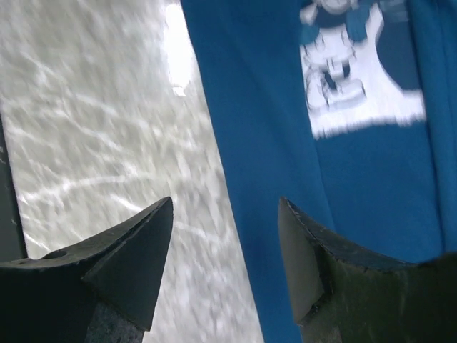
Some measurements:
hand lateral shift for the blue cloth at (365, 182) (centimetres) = right: 12
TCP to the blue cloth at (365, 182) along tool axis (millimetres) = 69
